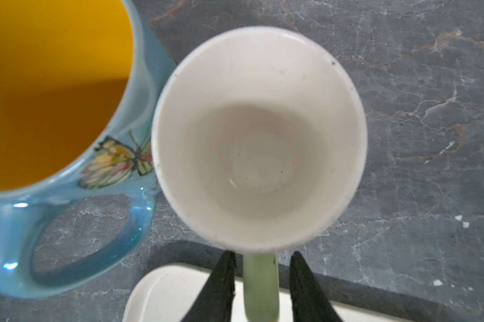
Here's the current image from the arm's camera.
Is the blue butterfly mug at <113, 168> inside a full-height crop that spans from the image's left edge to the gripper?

yes

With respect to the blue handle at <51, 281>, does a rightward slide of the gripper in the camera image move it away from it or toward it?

away from it

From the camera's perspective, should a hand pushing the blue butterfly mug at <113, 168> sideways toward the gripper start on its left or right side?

left

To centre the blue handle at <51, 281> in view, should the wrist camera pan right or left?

left

